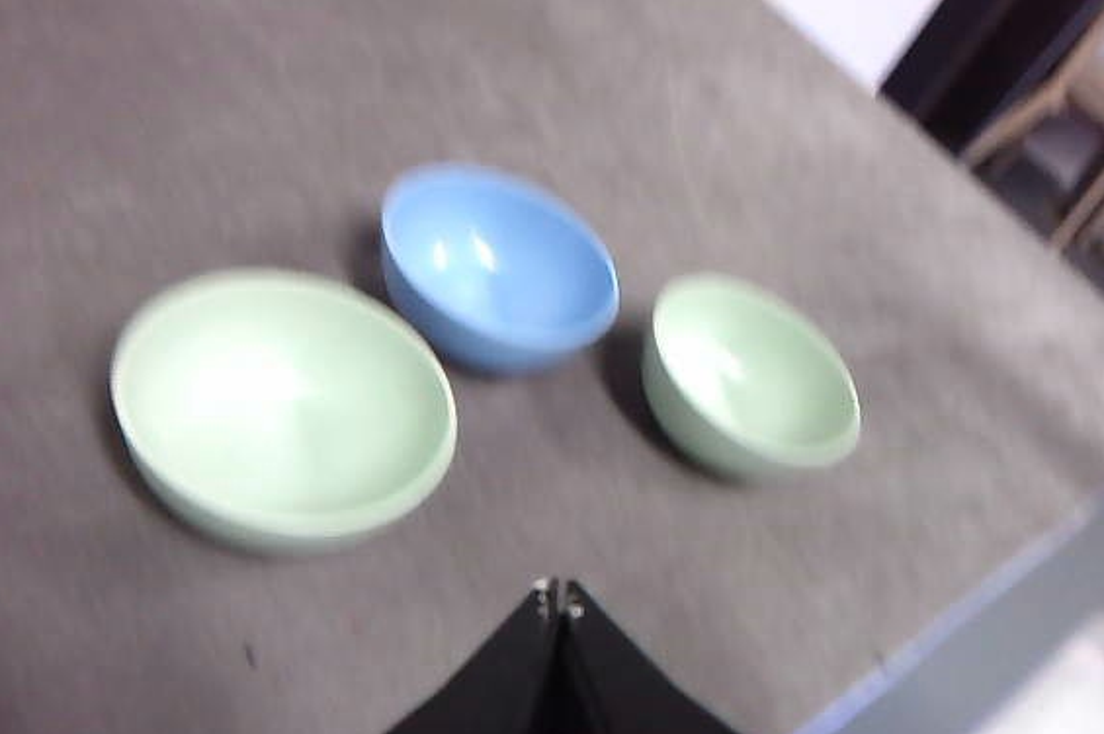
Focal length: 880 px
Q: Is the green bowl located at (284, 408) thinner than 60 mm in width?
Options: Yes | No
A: No
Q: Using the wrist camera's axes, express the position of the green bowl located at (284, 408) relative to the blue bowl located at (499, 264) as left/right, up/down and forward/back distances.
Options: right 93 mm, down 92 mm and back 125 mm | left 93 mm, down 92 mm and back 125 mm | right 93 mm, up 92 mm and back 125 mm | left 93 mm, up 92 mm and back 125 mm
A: left 93 mm, down 92 mm and back 125 mm
